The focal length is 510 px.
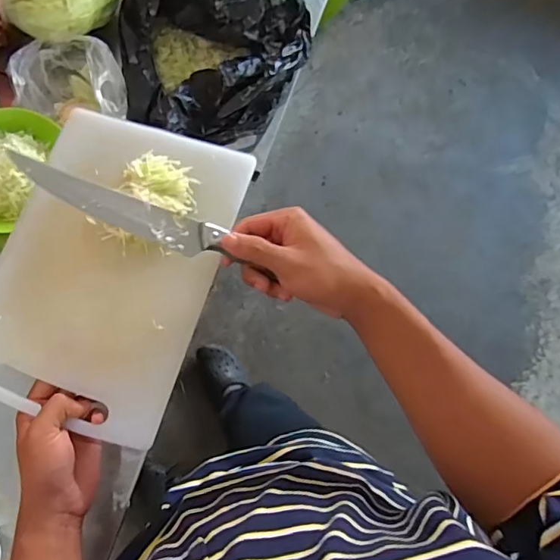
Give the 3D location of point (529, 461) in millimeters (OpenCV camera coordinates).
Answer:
(179, 135, 422)

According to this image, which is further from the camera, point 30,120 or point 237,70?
point 237,70

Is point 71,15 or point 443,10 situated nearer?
point 71,15

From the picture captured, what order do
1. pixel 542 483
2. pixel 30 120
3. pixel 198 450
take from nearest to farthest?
pixel 542 483, pixel 30 120, pixel 198 450

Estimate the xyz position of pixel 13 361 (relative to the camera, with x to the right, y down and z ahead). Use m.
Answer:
(-0.247, 0.075, 0.434)

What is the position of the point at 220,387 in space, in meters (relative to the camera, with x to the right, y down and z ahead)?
(-0.170, 0.292, 1.374)

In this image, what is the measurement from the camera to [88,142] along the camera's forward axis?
1.656 ft

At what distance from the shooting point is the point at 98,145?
0.51 meters

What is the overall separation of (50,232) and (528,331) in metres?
1.55

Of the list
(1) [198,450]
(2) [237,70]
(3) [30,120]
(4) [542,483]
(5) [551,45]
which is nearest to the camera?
(4) [542,483]

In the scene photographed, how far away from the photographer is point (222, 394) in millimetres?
1356

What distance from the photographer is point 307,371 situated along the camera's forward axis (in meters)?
1.49

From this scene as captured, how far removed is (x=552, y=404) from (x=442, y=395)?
138.1 cm

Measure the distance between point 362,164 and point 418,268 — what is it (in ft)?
1.19

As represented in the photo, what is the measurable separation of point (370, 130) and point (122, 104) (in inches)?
45.79

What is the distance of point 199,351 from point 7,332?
98.6 cm

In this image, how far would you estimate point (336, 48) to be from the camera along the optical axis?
1796 mm

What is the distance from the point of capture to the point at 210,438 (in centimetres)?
134.2

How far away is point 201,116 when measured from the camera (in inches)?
28.18

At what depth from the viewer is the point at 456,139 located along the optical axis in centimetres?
172.2

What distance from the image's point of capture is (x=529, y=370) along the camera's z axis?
165.7cm

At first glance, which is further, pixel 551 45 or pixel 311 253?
pixel 551 45

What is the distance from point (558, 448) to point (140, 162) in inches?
16.61
